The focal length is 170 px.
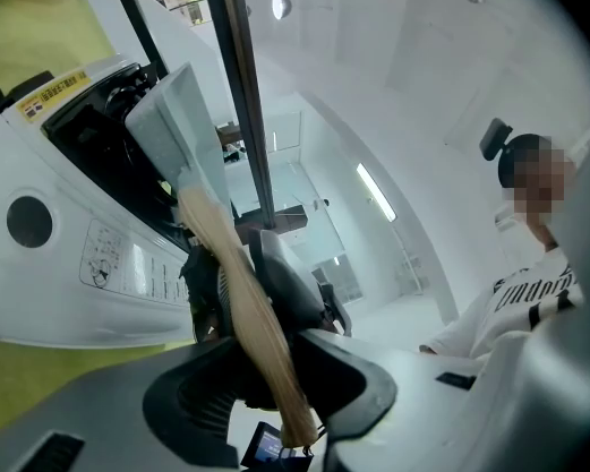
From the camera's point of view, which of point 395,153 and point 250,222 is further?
point 395,153

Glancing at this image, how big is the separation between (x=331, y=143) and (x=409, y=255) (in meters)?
2.957

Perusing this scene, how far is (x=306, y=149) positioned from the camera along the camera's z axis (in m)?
4.043

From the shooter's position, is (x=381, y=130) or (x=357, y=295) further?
(x=357, y=295)

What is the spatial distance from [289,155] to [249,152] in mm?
3875

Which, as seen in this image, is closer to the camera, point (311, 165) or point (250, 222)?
point (250, 222)

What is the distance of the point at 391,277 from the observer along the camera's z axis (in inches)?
125.60

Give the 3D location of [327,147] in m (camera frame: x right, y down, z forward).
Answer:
(0.858, -2.208, 4.063)

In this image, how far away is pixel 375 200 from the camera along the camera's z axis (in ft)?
11.158

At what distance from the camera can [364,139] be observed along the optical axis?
1.687m

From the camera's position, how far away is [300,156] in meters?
4.191

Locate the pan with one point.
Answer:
(179, 128)

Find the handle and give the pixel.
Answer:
(246, 309)

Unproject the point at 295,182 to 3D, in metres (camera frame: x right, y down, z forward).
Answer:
(0.016, -1.267, 3.989)

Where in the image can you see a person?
(524, 286)

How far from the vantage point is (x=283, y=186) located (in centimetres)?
393.4

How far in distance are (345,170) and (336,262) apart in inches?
86.91

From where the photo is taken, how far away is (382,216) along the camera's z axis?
10.664 feet

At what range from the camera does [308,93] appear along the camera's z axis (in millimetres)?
2215

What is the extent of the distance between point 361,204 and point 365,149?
2.179m
